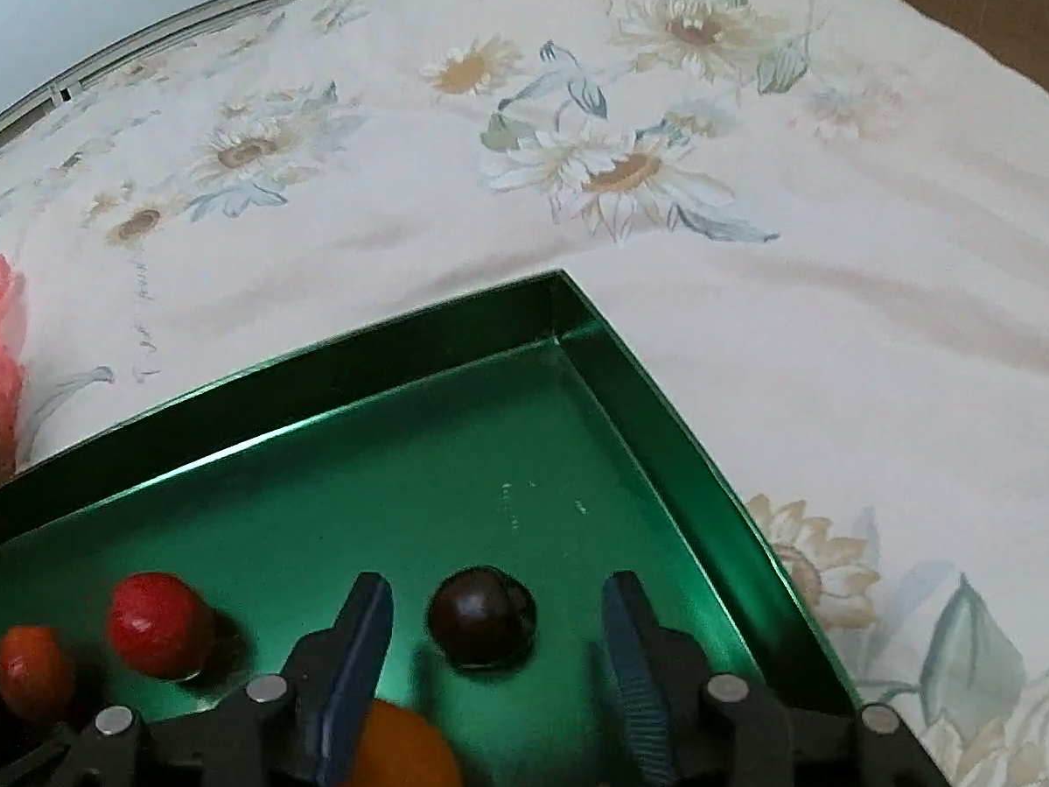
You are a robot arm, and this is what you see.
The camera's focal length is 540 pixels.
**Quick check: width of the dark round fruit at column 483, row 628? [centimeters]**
about 2.8 cm

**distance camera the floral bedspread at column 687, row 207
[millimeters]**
about 239 mm

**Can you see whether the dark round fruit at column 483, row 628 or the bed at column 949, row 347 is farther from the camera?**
the bed

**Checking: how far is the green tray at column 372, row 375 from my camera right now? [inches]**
about 7.5 in

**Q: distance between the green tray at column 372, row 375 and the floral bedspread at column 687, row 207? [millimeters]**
about 175 mm

